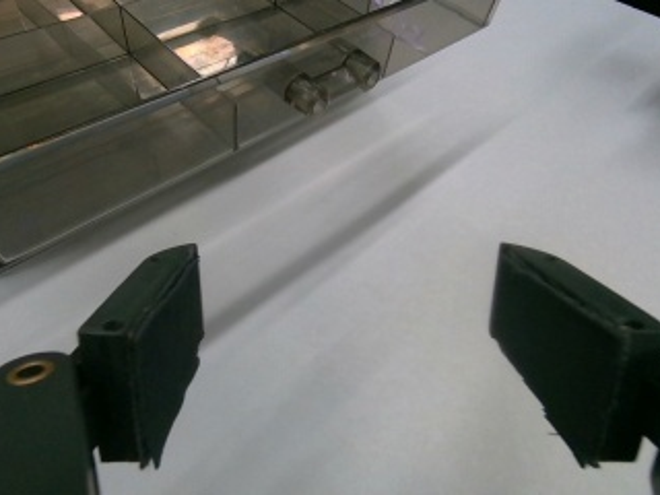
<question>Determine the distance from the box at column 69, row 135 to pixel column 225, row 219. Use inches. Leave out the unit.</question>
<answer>5</answer>
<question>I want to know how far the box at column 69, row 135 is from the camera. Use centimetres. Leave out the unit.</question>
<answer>9</answer>
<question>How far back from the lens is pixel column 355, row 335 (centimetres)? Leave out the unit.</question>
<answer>19</answer>
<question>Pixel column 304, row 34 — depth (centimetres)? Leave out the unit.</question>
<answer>22</answer>
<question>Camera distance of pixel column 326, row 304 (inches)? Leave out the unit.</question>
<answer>8</answer>
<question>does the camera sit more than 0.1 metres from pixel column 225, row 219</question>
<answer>Yes.</answer>
